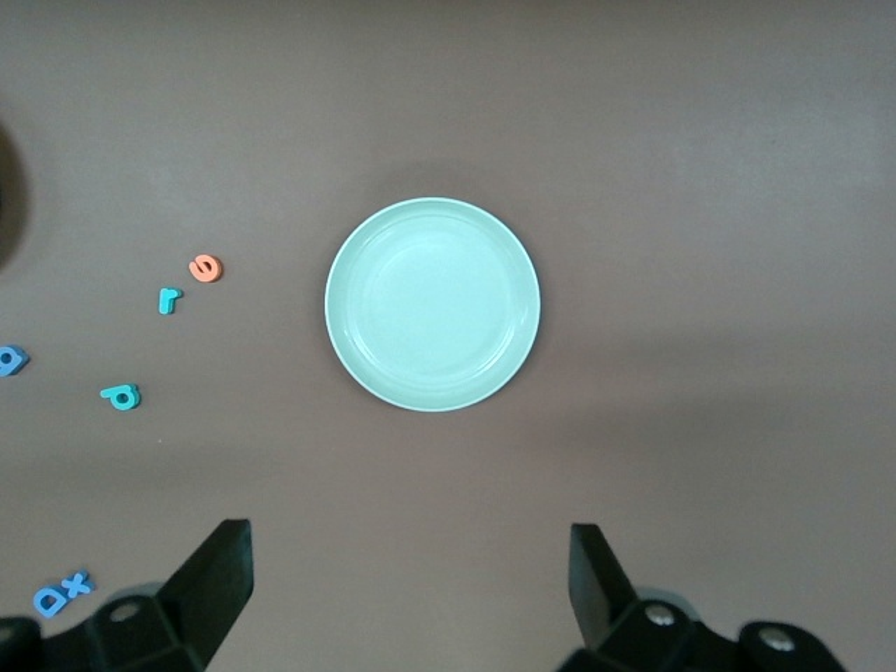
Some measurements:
Question: check: width of the blue plate < 150 mm?
A. No
B. Yes
Answer: A

Question: What's the camera depth reading for the blue plate?
A. 243 mm
B. 521 mm
Answer: B

